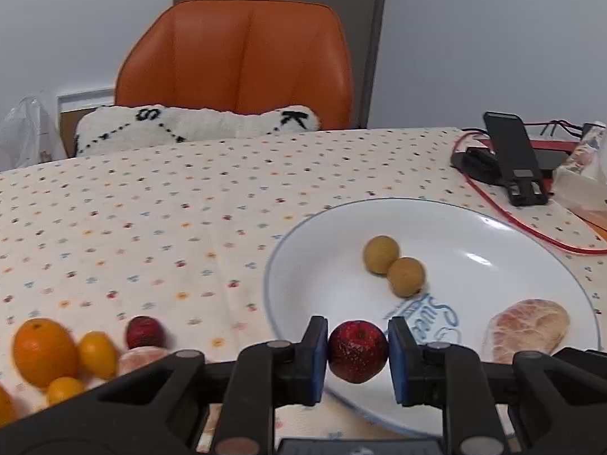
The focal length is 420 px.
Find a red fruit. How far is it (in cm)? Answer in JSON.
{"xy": [357, 351], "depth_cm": 13.3}
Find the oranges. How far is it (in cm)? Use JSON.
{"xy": [43, 351], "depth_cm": 16.5}
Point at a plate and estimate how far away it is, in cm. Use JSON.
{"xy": [477, 235], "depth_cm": 31.5}
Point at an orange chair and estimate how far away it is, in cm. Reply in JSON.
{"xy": [236, 61], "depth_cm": 76.0}
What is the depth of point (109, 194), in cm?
35.4
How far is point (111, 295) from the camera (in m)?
0.247
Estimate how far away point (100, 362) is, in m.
0.186
